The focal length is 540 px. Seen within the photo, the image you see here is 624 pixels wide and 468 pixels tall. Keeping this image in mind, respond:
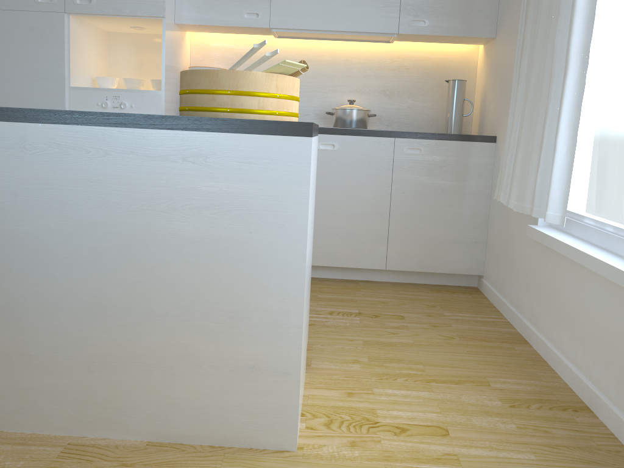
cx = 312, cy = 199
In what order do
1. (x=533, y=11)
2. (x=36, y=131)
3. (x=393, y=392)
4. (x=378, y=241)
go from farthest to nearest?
(x=378, y=241)
(x=533, y=11)
(x=393, y=392)
(x=36, y=131)

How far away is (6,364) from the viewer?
157cm

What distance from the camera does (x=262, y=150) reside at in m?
1.46

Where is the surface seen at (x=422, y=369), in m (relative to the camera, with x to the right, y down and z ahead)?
(0.44, 0.68, 2.16)

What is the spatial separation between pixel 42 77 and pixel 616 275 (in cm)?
318

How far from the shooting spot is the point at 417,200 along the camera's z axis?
327 centimetres

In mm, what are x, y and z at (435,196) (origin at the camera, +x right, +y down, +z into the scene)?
(746, -21, 3260)

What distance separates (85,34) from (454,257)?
272cm

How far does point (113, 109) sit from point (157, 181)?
6.66 ft

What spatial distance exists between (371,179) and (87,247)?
6.64 ft

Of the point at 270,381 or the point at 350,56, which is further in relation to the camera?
the point at 350,56

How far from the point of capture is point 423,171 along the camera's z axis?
3243mm

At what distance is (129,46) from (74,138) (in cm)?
256

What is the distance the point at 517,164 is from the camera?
2.40 meters

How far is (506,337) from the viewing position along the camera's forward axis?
2.56m

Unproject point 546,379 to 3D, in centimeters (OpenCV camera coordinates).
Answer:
(93, 71, 213)

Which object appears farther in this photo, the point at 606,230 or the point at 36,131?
the point at 606,230

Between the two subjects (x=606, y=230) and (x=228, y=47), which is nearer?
(x=606, y=230)

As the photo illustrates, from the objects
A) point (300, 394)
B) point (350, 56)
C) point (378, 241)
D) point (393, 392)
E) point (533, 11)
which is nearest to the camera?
point (300, 394)

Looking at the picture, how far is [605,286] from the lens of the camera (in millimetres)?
1870

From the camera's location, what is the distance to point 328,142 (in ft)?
10.6

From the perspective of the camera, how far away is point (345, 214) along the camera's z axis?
130 inches

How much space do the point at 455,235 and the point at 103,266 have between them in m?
2.29
